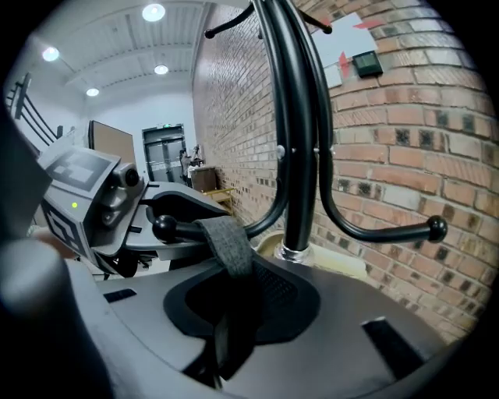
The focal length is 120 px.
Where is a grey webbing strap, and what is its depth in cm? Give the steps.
Pixel: (228, 240)
Opposite edges: (213, 253), (245, 234)
Span in the image = √((245 − 213)² + (253 − 234)²) = 37 px
Physical span ≈ 3.2 cm
Distance from the camera = focal length × physical span ÷ span in the image = 120 × 3.2 ÷ 37 = 10.4 cm
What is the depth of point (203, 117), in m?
2.337
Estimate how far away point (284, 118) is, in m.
0.087
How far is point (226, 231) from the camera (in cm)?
10.1
